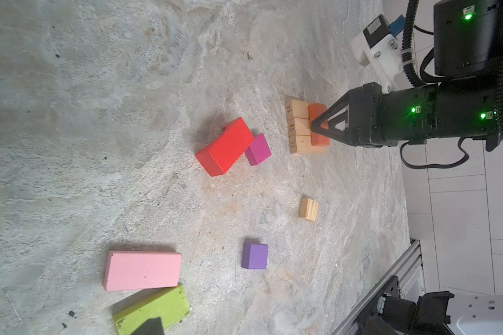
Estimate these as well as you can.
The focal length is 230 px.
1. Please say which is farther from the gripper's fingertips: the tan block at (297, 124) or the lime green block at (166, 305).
tan block
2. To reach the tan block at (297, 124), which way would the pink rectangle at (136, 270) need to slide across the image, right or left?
right
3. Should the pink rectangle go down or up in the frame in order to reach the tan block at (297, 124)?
up
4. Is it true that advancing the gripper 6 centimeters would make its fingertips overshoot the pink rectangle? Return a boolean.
False
